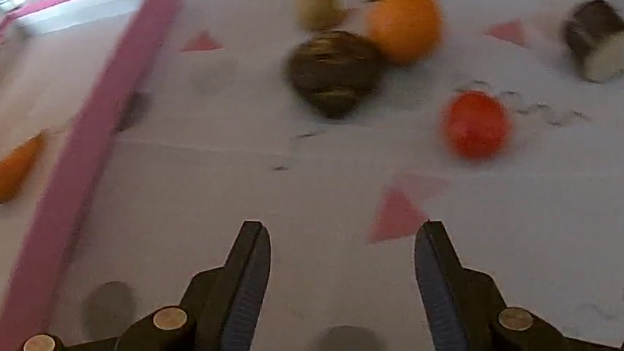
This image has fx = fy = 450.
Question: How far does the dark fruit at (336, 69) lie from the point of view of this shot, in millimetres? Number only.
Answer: 203

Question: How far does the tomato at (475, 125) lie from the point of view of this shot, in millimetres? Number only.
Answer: 175

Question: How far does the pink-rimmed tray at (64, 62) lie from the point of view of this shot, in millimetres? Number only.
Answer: 284

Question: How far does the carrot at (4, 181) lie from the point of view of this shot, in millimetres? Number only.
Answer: 201

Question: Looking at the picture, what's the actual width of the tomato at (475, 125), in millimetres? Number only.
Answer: 28

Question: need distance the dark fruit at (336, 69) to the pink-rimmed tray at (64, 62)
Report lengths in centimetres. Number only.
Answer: 21.6

